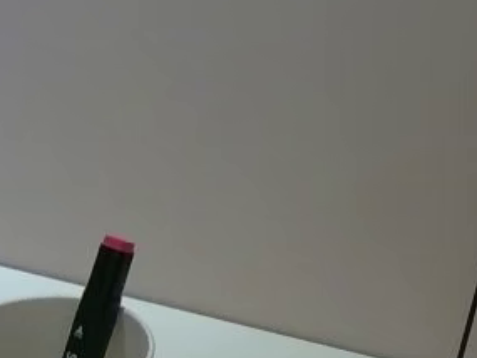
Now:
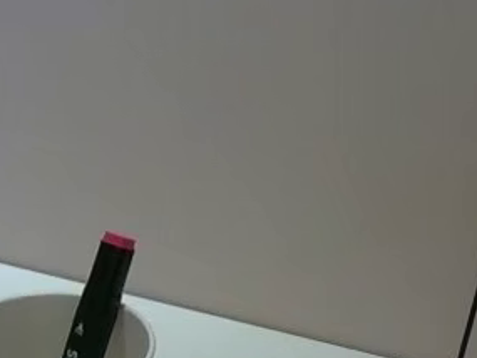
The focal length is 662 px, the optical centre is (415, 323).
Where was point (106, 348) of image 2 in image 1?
[105, 351]
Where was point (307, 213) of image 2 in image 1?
[305, 215]
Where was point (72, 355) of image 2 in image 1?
out of view
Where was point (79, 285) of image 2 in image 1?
[79, 288]
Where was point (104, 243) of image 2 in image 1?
[103, 246]
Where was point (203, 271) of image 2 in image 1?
[202, 274]
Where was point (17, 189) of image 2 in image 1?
[16, 192]
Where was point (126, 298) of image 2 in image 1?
[125, 301]
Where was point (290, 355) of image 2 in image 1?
[289, 357]
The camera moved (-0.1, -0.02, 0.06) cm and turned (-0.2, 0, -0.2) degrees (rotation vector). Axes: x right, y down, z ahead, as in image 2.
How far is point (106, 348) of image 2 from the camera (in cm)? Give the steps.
Match in image 1: (105, 351)
Lens distortion: small
Without the rotation = (105, 351) rotated by (0.2, 0, 0.2) degrees = (105, 348)
Shift in x = 105 − 106 = -1 px, too small to triangulate
Depth ≈ 32.5 cm
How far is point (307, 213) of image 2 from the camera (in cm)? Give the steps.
Match in image 1: (305, 215)
Lens distortion: small
Without the rotation = (305, 215) rotated by (0.2, 0, 0.2) degrees = (305, 212)
Shift in x = 305 − 307 = -2 px, too small to triangulate
Depth ≈ 47.2 cm
